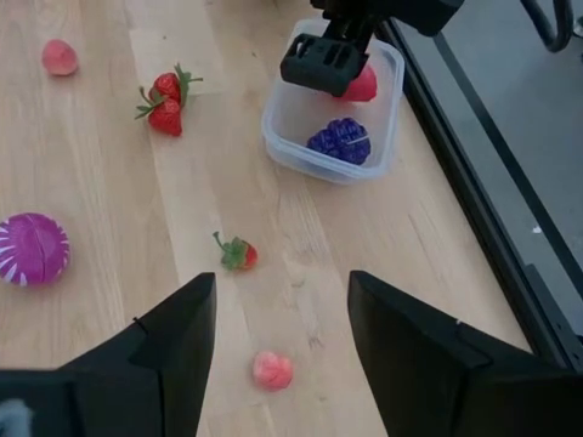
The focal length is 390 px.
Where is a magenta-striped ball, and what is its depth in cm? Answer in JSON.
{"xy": [29, 248], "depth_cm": 27.9}
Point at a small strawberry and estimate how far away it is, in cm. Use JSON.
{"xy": [238, 254], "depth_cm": 33.3}
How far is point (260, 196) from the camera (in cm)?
37.4
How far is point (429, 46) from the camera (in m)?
1.832
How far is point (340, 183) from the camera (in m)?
0.392
